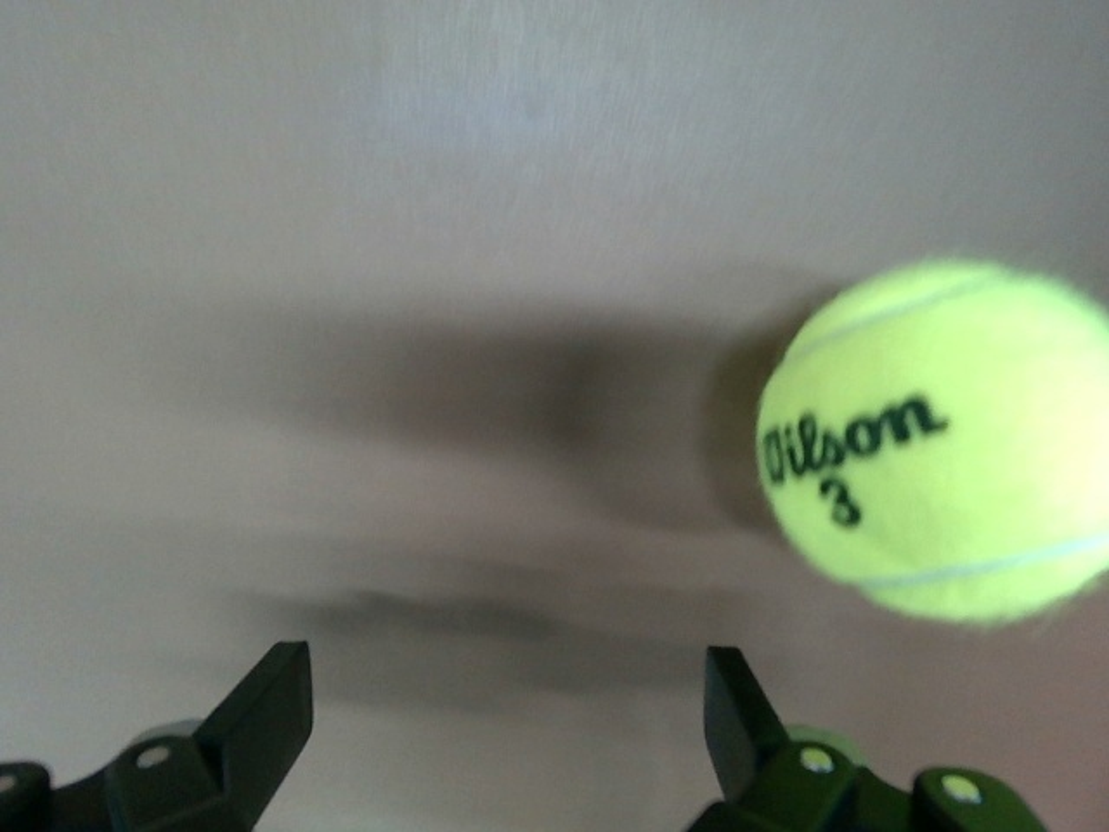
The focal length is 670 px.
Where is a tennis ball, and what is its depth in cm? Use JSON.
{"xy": [933, 411], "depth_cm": 10.4}
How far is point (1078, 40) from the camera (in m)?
0.141
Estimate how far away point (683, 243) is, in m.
0.153
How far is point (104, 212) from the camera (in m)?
0.153
